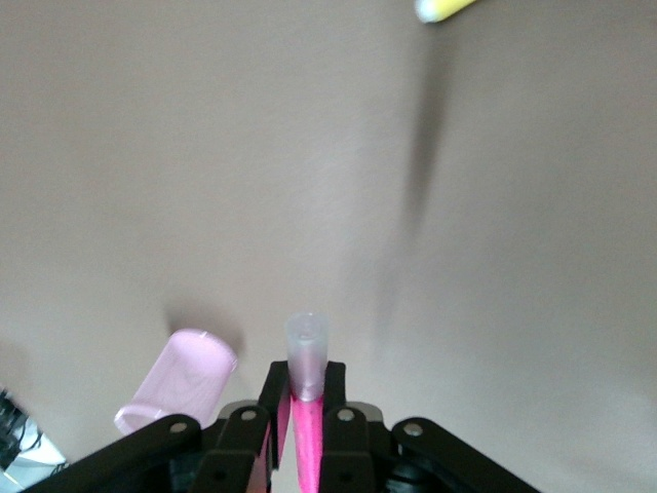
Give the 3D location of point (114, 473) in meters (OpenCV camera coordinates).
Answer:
(-0.051, 0.052, 0.092)

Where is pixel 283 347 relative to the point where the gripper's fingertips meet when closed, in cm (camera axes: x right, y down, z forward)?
(-4.0, 3.9, 25.4)

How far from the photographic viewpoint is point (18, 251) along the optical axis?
409mm

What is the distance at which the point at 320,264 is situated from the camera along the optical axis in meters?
0.331

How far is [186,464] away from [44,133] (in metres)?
0.306

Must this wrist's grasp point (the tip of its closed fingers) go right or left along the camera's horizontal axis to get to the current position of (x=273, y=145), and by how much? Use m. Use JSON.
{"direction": "left", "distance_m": 0.029}

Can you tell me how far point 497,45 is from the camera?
0.672ft

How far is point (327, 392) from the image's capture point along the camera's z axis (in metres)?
0.136

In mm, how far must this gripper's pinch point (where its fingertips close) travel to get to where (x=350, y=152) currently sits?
161

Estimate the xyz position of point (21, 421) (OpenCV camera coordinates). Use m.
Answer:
(-0.606, 0.334, 0.772)

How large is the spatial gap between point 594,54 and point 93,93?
30.6 centimetres

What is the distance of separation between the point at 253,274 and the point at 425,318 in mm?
157

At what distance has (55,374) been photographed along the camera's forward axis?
1.931 ft

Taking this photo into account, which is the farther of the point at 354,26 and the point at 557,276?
the point at 557,276

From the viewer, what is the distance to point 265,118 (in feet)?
0.846

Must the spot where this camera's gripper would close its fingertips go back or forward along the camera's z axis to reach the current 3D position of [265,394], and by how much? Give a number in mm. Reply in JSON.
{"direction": "back", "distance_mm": 30}

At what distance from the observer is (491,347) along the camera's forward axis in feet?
1.153

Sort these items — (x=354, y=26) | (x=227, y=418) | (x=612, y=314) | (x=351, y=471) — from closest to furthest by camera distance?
1. (x=351, y=471)
2. (x=227, y=418)
3. (x=354, y=26)
4. (x=612, y=314)

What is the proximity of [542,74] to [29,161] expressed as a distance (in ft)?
1.246

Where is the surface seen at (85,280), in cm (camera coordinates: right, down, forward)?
(-26.0, 3.2, 41.8)

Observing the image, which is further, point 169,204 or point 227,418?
point 169,204

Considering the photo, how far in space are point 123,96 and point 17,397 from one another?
2.262ft

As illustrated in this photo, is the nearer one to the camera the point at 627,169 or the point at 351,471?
the point at 351,471

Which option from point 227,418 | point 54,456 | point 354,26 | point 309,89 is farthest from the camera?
point 54,456

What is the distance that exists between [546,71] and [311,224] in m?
0.178

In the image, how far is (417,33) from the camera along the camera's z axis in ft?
0.685

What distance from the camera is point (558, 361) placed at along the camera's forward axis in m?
0.344
